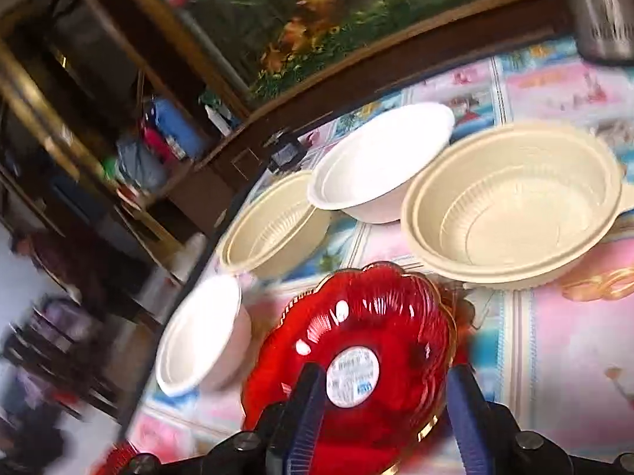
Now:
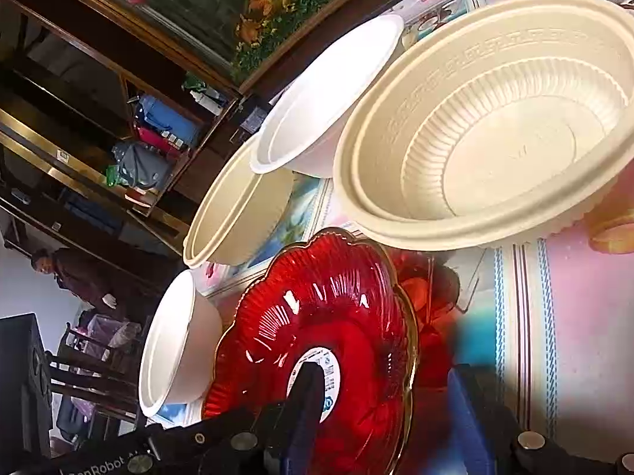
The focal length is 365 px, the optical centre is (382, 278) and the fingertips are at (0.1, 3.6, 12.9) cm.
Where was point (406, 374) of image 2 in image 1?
[445, 360]
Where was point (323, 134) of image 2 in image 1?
[391, 190]
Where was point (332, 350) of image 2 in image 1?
[372, 350]
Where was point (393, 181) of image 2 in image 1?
[436, 231]
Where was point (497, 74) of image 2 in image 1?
[515, 172]
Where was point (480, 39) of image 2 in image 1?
[508, 146]
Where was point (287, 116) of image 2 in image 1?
[336, 165]
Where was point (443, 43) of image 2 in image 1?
[483, 143]
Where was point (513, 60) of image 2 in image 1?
[528, 166]
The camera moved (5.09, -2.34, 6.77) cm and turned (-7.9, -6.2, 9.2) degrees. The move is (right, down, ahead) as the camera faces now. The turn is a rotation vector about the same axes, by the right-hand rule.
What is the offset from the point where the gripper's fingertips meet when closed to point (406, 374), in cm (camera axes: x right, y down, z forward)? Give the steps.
In image 1: (445, 360)
Lens distortion: small
With the camera's turn undone = (445, 360) rotated by (7.9, 6.2, -9.2) degrees = (493, 296)
Disparity in x = 493 - 406 = 87 px
Pixels from centre = 493 - 382 = 111 px
Depth = (focal length * move right - pixels from centre * move ahead) / disparity = (365 * 5.09 - 111 * 6.77) / 87 = (1857.85 - 751.47) / 87 = 1106.38 / 87 = 12.7 cm
Right of the camera = (x - centre x) * depth / focal length = (406 - 382) * 12.7 / 365 = 0.8 cm
Down from the camera = (y - centre y) * depth / focal length = (374 - 278) * 12.7 / 365 = 3.3 cm
From the fingertips = (right, down, depth) - fingertips = (0.8, 3.3, 12.7) - (0.1, 3.6, 12.9) = (0.7, -0.3, -0.2) cm
If I closed now, would that point be between the fingertips? yes
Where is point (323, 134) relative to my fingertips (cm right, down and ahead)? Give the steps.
In image 1: (391, 190)
Lens distortion: small
With the camera's turn undone = (391, 190) rotated by (7.9, 6.2, -9.2) degrees = (413, 130)
Disparity in x = 413 - 323 = 90 px
Pixels from centre = 413 - 382 = 31 px
Depth = (focal length * move right - pixels from centre * move ahead) / disparity = (365 * 5.09 - 31 * 6.77) / 90 = (1857.85 - 209.87) / 90 = 1647.98 / 90 = 18.3 cm
Right of the camera ≈ -3.1 cm
Down from the camera ≈ -7.7 cm
From the fingertips = (right, down, depth) - fingertips = (-3.1, -7.7, 18.3) - (0.1, 3.6, 12.9) = (-3.2, -11.3, 5.4) cm
If I closed now, would that point be between the fingertips? no
